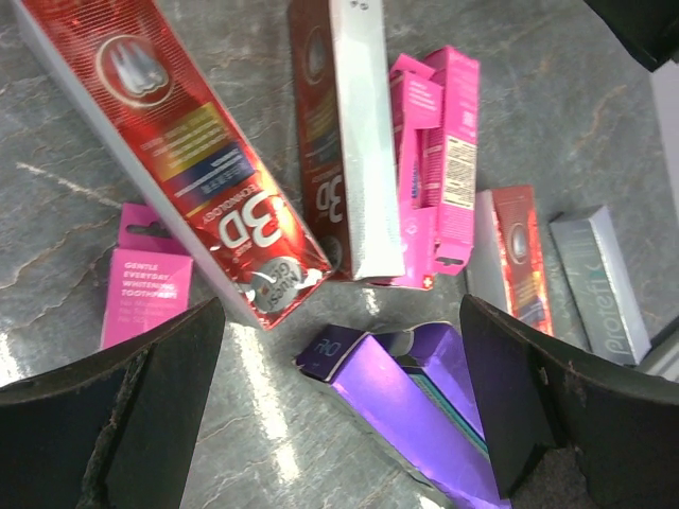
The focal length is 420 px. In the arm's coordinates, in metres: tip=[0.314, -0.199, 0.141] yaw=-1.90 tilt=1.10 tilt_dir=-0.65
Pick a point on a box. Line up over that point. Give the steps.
Box: pixel (347, 163)
Spot straight below the gripper: (255, 309)
Gap right in the image ≈ 0.045 m
Gap up in the image ≈ 0.083 m
Image right, in the arm's axes = (cos(yaw), sin(yaw)) = (cos(-1.90), sin(-1.90)) = (-0.323, -0.946)
Image up, in the arm's axes = (-sin(yaw), cos(yaw)) = (0.946, -0.323)
Move = gap right × image right + gap up × image up = 0.045 × (-0.323, -0.946) + 0.083 × (0.946, -0.323) = (0.064, -0.069) m
Goal = tip + move = (0.314, -0.199) + (0.064, -0.069) = (0.378, -0.268) m
Distance to move = √(0.064² + (-0.069)²) = 0.094 m
Lined up before the move (within 0.02 m)? 0.094 ≥ 0.02, so no
